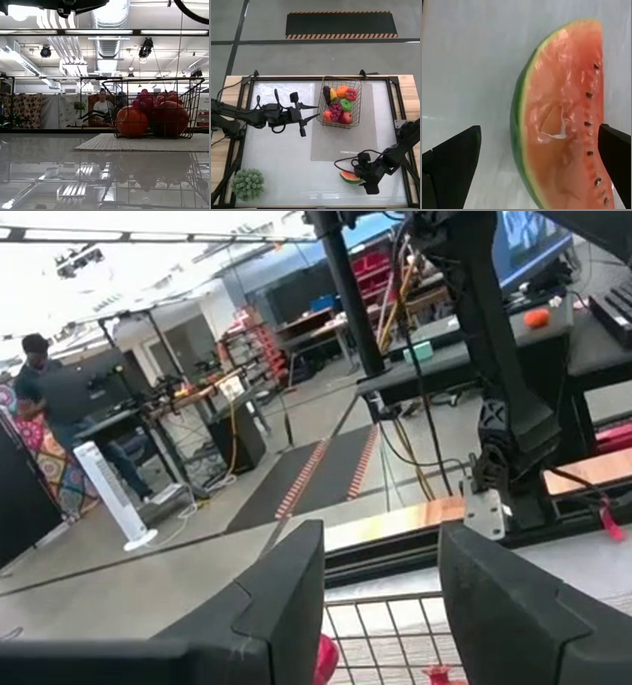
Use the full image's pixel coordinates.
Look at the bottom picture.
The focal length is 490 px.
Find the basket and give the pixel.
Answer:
(381,617)

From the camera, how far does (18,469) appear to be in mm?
5098

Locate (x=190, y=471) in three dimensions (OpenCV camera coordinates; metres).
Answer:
(-1.181, 0.229, 4.633)

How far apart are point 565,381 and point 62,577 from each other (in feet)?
13.46

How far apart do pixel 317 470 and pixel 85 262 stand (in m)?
3.48

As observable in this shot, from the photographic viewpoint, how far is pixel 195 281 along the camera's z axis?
17.563 feet

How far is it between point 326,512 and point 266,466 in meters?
1.58

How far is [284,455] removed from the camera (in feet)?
14.82

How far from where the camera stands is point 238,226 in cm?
514.1

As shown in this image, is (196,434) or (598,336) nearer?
(598,336)

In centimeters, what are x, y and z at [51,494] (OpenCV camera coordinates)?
(-279.9, 49.4, 522.9)

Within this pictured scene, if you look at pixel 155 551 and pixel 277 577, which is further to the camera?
pixel 155 551

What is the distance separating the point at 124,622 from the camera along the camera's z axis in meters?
2.75

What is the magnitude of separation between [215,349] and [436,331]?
446.9cm

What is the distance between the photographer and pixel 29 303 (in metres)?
5.08

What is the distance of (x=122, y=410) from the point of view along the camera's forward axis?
4.09 m

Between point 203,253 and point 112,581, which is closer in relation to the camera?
point 112,581

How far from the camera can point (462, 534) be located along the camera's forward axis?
0.10 m
